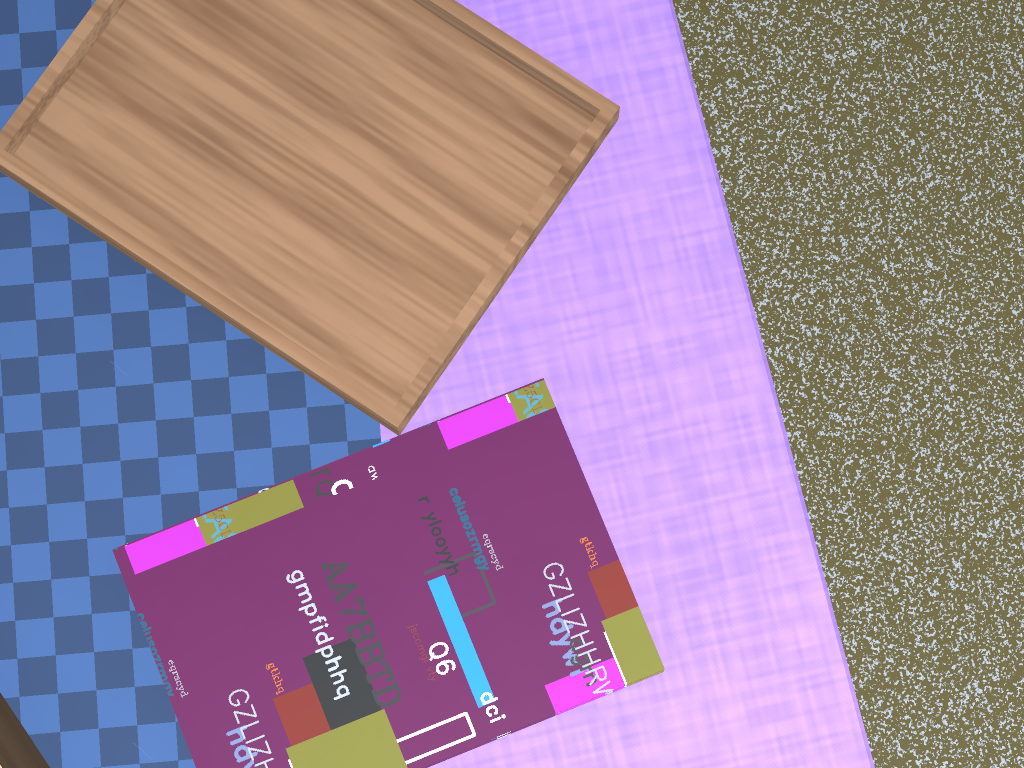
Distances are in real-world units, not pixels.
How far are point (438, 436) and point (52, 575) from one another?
178 mm

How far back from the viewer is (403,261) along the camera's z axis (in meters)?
1.429

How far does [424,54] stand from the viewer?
4.752 ft

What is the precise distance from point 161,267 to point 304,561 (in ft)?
0.469

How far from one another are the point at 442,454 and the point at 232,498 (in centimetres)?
9.4

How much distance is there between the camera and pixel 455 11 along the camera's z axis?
1435 mm

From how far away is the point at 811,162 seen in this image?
2306 millimetres

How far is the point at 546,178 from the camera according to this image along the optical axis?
143.7 centimetres

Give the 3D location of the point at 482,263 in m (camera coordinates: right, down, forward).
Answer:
(-0.013, -0.053, 1.429)

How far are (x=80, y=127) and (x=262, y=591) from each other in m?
0.226

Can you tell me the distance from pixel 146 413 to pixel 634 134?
0.249 m

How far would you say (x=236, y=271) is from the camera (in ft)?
4.686

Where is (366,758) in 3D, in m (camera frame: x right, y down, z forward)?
(-0.062, 0.159, 1.378)

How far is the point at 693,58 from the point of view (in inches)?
91.42

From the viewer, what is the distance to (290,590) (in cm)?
139.3

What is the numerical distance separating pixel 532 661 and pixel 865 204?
97.6 cm

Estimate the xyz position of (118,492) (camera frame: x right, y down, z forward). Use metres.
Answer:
(-0.171, 0.047, 1.411)

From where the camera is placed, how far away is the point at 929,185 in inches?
90.65
